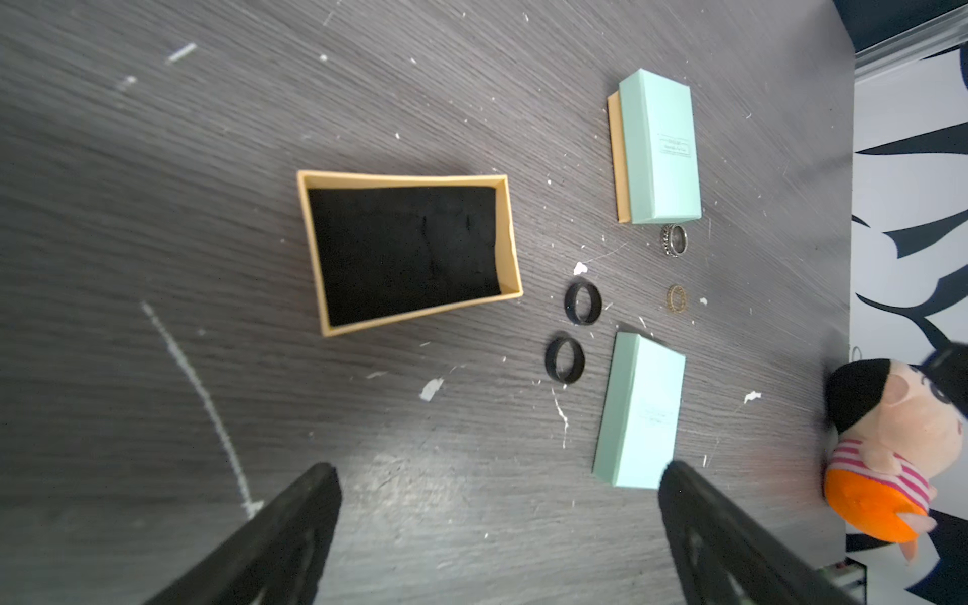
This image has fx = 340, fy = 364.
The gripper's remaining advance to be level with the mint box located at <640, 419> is 8.0cm.
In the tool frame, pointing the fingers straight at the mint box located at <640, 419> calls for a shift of 8.4cm to the right and 6.1cm down.
